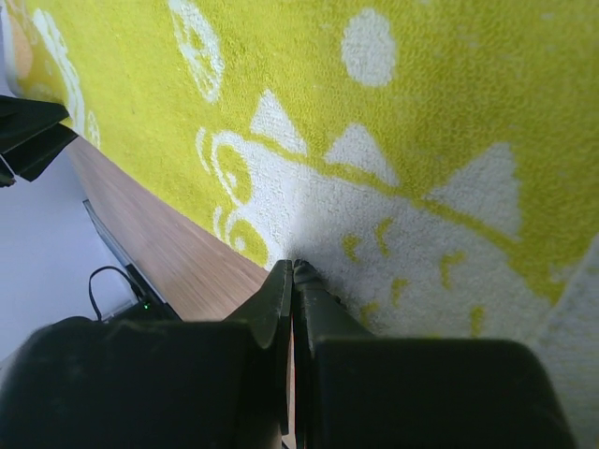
**At what distance from the camera does the spot at pixel 487,177 appear in centimeters?**
7.3 centimeters

**At what distance from the camera does the spot at pixel 331,91 appear in centimeters?**
9.3 centimeters

**At what distance from the camera does the spot at pixel 411,323 appear in centimeters?**
11.0 centimeters

**At what distance from the camera does the spot at pixel 61,297 appear in centimeters?**
74.5 centimeters

**At what distance from the camera does the spot at pixel 206,94 appear in centimeters?**
14.1 centimeters

**At what distance from the camera does the spot at pixel 520,182 appear in centimeters?**
6.8 centimeters

